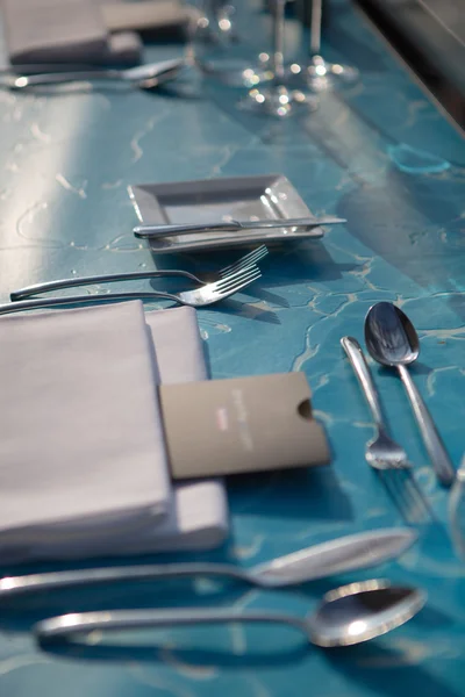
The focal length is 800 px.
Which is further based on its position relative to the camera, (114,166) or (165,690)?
(114,166)

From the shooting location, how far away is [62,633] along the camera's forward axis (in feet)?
1.47

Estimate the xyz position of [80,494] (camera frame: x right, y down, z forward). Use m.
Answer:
(-0.10, 0.09, 0.52)

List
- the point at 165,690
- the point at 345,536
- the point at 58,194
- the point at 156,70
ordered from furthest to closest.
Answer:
the point at 156,70
the point at 58,194
the point at 345,536
the point at 165,690

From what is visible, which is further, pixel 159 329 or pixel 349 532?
pixel 159 329

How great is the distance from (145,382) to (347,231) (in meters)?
0.38

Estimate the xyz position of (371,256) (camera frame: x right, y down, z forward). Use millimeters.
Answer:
(146, -97, 844)

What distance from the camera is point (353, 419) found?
62 cm

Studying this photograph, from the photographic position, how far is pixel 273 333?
0.72 meters

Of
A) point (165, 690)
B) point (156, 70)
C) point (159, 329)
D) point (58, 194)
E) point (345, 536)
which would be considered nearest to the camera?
point (165, 690)

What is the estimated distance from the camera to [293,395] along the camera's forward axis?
587 millimetres

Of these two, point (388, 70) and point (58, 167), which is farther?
point (388, 70)

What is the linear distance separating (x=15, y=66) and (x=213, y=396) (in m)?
0.94

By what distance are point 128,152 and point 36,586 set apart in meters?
0.72

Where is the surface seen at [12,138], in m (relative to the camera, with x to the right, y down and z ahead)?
(-0.31, -0.29, 1.12)

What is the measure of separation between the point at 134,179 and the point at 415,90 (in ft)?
1.69

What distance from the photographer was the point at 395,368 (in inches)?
26.3

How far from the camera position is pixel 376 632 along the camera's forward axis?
45 cm

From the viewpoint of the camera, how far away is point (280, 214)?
2.89 feet

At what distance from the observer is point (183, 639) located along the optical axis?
18.0 inches

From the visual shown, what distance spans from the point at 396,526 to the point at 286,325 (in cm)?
25

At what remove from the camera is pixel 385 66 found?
1334 millimetres

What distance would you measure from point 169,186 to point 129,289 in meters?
0.18
